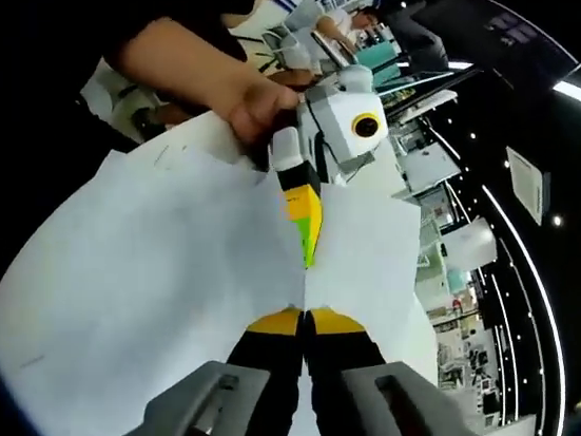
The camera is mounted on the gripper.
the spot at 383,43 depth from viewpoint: 97.7 cm
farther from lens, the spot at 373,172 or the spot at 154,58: the spot at 373,172
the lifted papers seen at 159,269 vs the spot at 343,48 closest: the lifted papers seen at 159,269
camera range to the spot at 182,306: 13.7 cm
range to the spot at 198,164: 19.5 cm
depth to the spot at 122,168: 13.2 cm
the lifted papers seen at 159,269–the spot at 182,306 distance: 3.1 cm
